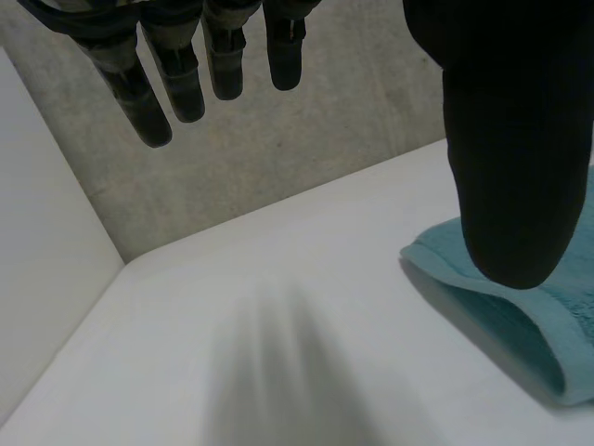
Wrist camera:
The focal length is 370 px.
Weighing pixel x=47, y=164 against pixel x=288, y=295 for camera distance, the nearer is pixel x=288, y=295.
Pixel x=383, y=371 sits 24.7 centimetres from the camera.
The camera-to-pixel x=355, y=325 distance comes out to 30.0 centimetres.
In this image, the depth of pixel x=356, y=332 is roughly 29.1 centimetres.
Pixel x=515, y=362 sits 21.8 centimetres from the camera.
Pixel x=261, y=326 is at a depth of 34.4 centimetres.
